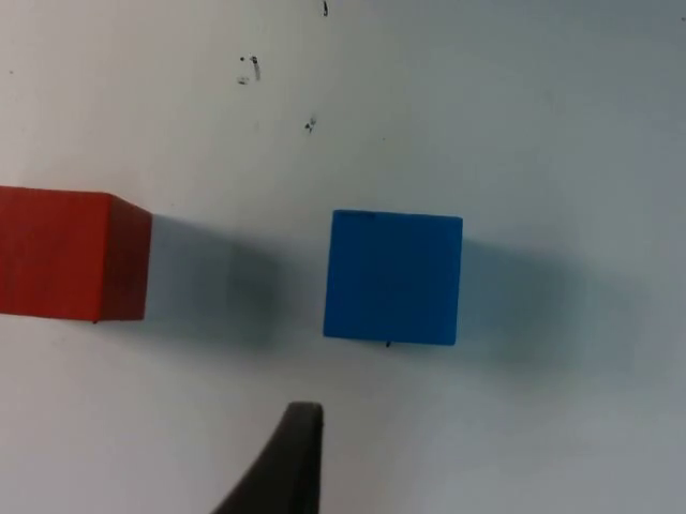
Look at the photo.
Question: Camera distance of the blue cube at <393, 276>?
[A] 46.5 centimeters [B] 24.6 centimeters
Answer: B

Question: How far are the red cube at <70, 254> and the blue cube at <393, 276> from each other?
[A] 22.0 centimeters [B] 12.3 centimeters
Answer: B

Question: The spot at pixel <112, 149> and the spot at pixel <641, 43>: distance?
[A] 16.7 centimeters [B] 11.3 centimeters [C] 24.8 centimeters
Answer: C

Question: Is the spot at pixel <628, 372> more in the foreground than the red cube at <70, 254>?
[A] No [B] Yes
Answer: A

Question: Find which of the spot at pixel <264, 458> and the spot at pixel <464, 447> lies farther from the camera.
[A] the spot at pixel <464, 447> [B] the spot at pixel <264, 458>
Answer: A

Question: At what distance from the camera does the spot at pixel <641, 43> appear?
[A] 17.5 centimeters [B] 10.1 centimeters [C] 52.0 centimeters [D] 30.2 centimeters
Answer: D

